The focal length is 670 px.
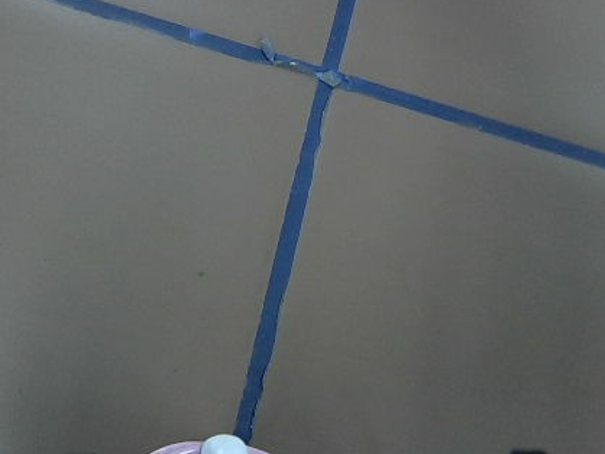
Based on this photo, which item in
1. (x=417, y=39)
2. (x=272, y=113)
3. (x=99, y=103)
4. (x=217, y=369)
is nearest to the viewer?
(x=217, y=369)

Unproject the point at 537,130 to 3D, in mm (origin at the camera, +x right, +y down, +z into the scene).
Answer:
(137, -56, 405)

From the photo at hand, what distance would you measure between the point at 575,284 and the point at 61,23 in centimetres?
31.4

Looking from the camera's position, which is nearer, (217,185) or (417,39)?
(217,185)

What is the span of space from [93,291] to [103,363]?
0.035 meters

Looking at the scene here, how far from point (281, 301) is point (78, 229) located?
10.7 cm

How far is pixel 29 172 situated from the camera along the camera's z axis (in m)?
0.326

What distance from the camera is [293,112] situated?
37.0 centimetres

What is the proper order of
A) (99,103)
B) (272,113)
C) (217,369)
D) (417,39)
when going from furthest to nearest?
(417,39)
(272,113)
(99,103)
(217,369)

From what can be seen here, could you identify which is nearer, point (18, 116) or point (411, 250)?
point (18, 116)

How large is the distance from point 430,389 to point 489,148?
14.3 centimetres

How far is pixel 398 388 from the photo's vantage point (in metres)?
0.343

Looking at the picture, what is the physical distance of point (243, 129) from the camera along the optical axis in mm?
360

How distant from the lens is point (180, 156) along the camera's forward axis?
34.7cm

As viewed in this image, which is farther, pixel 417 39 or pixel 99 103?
pixel 417 39

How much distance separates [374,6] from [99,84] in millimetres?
168

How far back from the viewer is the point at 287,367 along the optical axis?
1.088 ft

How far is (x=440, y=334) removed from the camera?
1.168 ft

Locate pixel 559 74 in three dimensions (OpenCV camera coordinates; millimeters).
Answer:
(155, -92, 420)

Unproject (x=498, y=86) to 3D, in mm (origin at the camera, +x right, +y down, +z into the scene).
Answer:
(115, -83, 407)

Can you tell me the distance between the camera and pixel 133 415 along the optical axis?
30.8cm

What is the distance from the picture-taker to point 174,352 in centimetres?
32.0

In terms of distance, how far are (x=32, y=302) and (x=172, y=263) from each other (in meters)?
0.069
